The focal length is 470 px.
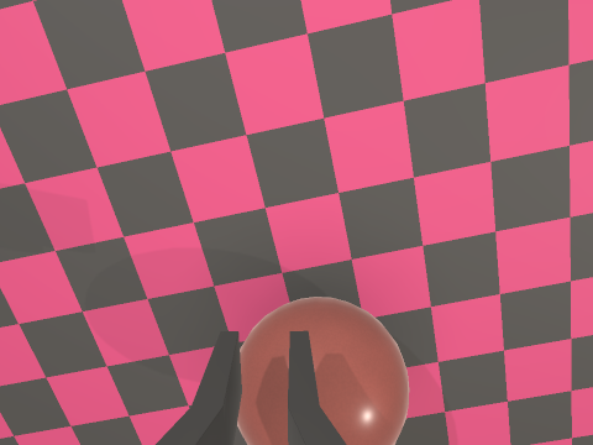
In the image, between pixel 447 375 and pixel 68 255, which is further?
pixel 447 375

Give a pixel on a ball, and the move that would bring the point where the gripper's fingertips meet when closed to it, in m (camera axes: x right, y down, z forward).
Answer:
[342,368], offset (0.024, 0.006, 0.013)

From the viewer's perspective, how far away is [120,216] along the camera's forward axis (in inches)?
7.50

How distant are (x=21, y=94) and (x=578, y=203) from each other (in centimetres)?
21.8

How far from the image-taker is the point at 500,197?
0.186m

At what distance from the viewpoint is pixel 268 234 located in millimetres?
193

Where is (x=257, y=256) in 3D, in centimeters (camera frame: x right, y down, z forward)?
(-1.6, 1.4, 19.6)

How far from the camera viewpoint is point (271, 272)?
7.84 inches

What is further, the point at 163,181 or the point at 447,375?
the point at 447,375

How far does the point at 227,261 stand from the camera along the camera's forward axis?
197mm

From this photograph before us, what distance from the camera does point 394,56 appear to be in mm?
167

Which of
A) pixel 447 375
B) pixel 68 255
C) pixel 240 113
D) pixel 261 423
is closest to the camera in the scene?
pixel 261 423

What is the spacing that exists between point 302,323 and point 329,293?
0.141 feet

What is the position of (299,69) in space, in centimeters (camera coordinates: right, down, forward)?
(0.1, -5.5, 16.9)

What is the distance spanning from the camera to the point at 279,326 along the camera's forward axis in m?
0.164

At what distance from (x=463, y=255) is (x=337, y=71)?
0.300ft

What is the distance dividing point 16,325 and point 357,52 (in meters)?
0.185

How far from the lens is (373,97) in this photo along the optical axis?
17.2 centimetres
